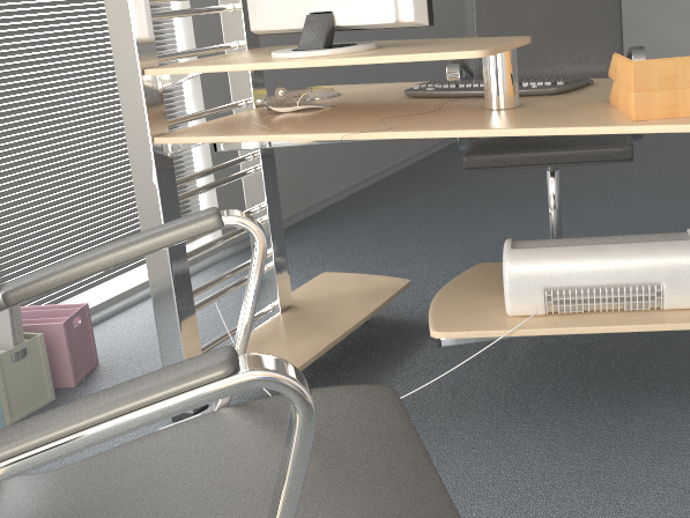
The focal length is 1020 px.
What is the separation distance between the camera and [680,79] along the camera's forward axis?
6.35ft

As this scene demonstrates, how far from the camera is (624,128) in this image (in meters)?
1.92

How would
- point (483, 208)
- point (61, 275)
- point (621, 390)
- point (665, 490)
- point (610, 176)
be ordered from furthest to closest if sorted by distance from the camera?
point (610, 176), point (483, 208), point (621, 390), point (665, 490), point (61, 275)

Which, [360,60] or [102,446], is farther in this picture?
[102,446]

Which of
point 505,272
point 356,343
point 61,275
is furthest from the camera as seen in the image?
point 356,343

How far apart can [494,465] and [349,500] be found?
126cm

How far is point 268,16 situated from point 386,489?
164 cm

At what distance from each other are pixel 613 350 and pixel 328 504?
6.31ft

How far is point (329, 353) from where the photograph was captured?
3014mm

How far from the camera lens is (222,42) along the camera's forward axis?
421cm

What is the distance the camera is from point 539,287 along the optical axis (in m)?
2.24

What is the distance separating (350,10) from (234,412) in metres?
1.27

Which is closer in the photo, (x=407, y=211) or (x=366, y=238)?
(x=366, y=238)

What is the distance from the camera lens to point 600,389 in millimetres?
2546

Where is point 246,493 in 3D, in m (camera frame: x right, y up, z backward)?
(-0.10, -0.24, -1.07)

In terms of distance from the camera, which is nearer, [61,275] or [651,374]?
[61,275]

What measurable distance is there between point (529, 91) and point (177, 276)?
973 millimetres

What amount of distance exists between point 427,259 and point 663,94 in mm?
1990

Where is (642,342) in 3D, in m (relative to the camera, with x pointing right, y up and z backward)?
(0.83, -0.23, -2.82)

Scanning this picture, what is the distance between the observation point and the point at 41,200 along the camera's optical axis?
3427 mm

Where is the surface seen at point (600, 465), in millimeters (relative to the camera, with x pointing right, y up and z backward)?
(546, -442, -2164)

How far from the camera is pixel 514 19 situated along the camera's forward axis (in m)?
3.33

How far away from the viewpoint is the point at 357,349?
9.90 feet
